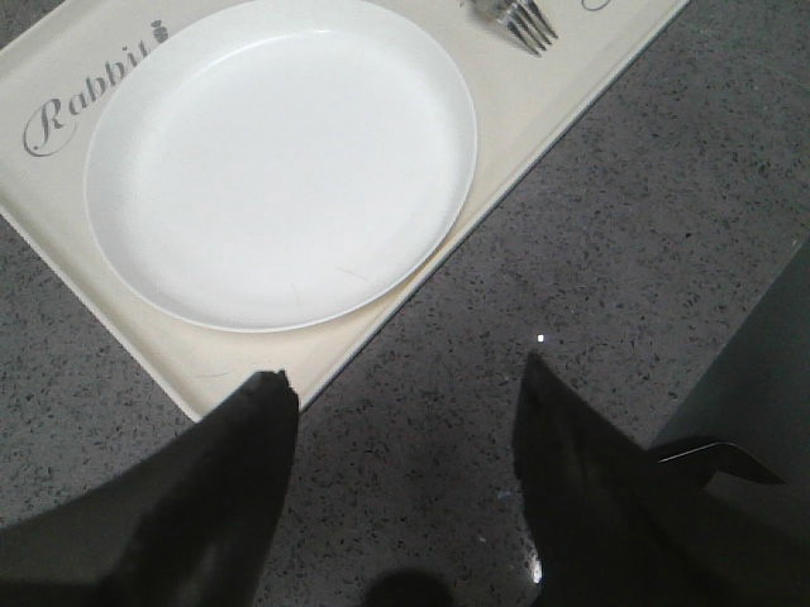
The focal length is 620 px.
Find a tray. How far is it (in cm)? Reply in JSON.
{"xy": [60, 70], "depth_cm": 34.7}
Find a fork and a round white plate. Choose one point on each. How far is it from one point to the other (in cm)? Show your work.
Fork: at (527, 25), depth ≈ 32.2 cm
Round white plate: at (282, 158), depth ≈ 30.8 cm
Gap across the image ≈ 14.3 cm
Depth gap = 32.2 - 30.8 = 1.4 cm
Total distance = √(gap across the image² + depth gap²) = √(14.3² + 1.4²) = 14.4 cm
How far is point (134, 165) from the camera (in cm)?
30.8
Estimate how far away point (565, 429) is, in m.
0.096
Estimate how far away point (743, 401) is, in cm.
24.6
